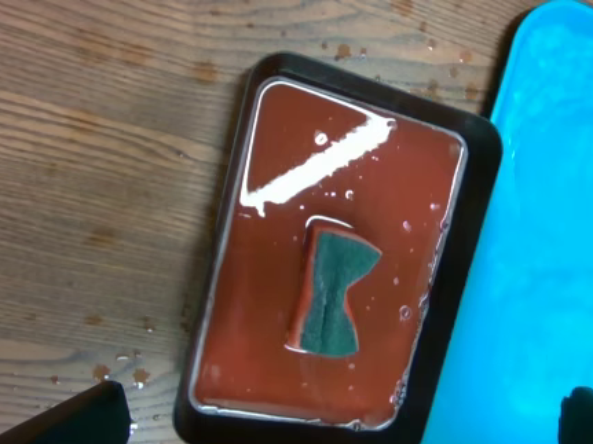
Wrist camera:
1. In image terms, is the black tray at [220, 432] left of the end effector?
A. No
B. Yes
B.
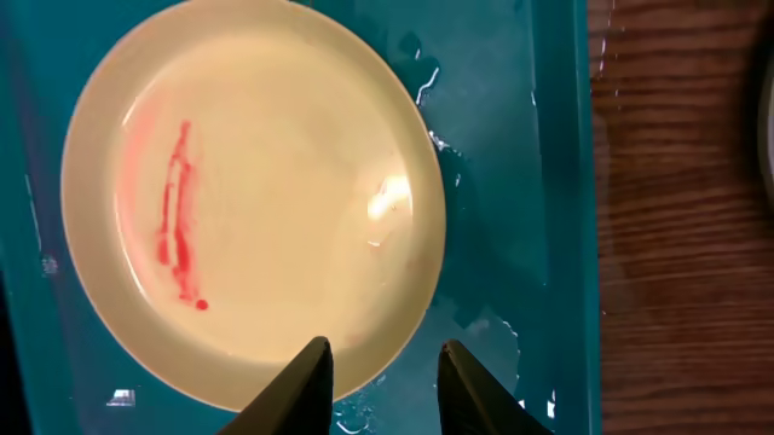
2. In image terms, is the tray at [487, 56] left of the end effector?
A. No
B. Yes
A.
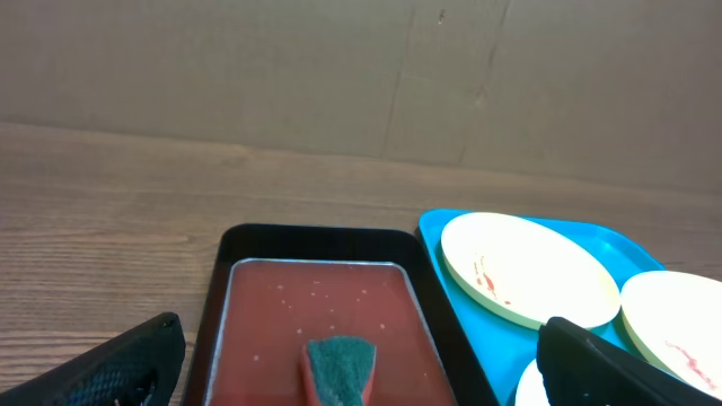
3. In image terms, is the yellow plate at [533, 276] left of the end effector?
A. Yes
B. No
B.
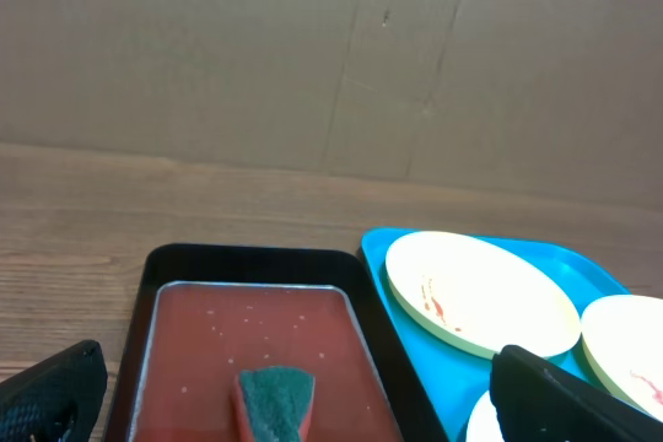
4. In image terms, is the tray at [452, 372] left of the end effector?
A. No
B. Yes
A.
